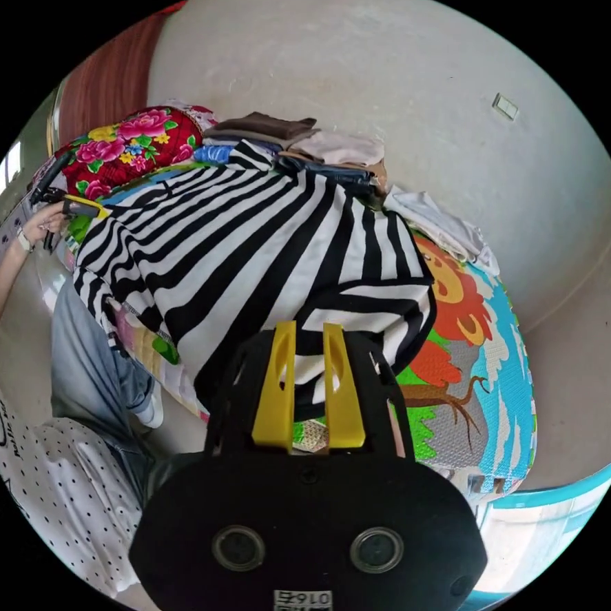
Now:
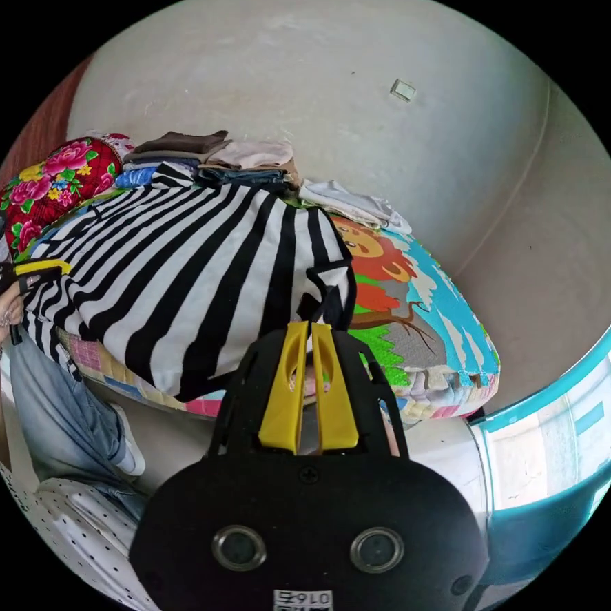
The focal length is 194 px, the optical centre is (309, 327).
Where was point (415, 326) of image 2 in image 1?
[466, 410]
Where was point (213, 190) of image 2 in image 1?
[291, 179]
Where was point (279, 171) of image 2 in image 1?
[365, 172]
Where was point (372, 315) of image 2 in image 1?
[425, 389]
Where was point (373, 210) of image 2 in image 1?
[462, 239]
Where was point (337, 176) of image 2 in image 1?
[430, 188]
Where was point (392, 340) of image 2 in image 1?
[434, 428]
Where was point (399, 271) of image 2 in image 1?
[474, 328]
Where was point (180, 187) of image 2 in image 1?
[257, 170]
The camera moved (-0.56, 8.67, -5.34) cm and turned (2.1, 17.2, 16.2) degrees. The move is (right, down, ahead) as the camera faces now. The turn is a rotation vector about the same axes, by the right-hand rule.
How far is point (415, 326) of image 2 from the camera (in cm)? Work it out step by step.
Match in image 1: (466, 410)
Lens distortion: too large to triangulate
Estimated depth ≈ 36.8 cm
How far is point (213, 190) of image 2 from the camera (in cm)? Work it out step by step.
Match in image 1: (291, 179)
Lens distortion: too large to triangulate
Estimated depth ≈ 59.8 cm
